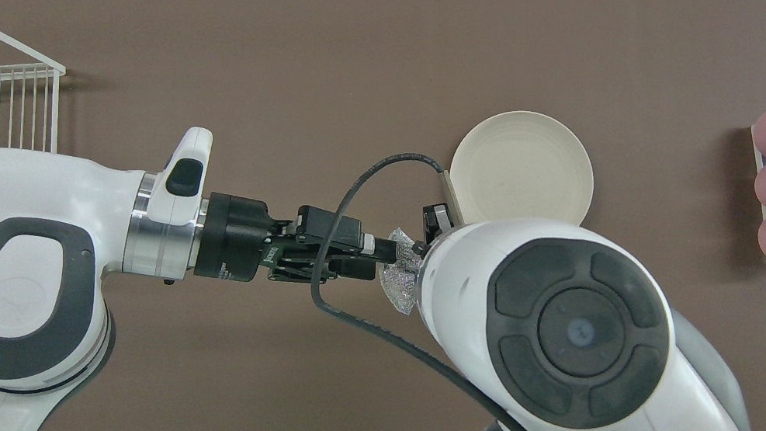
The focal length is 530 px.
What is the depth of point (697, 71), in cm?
88.0
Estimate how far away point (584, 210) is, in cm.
83.8
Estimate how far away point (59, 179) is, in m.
0.40
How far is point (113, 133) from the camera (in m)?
0.88
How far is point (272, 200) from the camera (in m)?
0.85
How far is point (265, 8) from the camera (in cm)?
88.9
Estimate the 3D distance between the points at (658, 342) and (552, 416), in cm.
4.8
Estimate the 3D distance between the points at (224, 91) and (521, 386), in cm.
81.4
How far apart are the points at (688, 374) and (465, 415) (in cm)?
65.1
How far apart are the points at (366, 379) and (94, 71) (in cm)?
67.6
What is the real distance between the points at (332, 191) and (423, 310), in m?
0.56
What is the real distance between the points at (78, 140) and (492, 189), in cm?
68.1
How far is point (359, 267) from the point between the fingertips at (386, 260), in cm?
3.1
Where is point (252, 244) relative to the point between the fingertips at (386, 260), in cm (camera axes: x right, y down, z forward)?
-10.7, -2.3, -7.8
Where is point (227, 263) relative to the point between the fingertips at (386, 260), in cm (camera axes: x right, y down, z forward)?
-12.8, -0.7, -8.0
